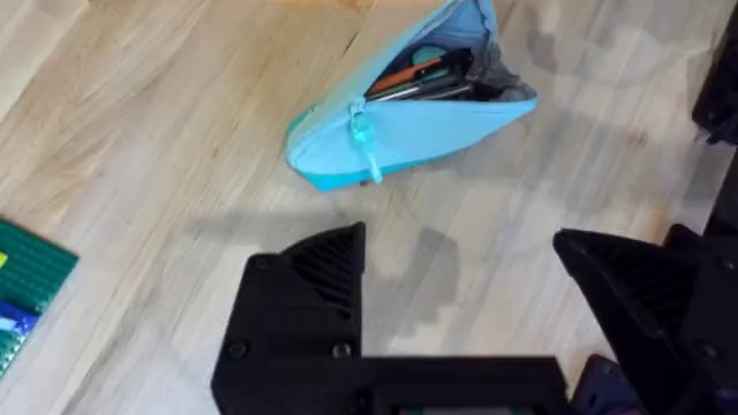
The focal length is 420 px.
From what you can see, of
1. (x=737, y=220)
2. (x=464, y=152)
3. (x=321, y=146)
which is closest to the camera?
(x=321, y=146)

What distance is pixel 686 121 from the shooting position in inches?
19.76

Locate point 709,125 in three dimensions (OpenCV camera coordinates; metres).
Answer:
(0.406, -0.103, 0.495)

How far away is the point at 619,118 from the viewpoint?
486 mm

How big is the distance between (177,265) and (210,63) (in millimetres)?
198

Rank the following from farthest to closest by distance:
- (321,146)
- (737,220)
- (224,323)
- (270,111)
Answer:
(737,220)
(270,111)
(224,323)
(321,146)

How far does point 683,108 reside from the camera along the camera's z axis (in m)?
0.504

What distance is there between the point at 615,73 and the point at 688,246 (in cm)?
21.3

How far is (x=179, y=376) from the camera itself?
373 millimetres

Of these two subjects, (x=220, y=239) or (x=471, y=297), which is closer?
(x=220, y=239)

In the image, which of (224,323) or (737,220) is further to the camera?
(737,220)

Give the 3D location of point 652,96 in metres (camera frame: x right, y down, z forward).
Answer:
(0.340, -0.138, 0.498)

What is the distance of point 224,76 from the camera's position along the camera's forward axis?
41.5cm

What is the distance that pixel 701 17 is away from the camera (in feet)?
1.730

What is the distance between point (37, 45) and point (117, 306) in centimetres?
25.3

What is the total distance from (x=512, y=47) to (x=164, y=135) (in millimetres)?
382

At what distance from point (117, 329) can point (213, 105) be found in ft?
0.729

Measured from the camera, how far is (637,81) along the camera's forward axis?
1.632 feet

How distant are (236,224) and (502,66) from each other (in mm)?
303

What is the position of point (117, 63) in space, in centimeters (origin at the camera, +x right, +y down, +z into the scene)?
(-23.7, -14.1, 39.9)

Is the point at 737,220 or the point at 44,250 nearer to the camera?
the point at 44,250

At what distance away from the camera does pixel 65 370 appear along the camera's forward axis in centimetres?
35.9

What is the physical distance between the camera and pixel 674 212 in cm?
48.2
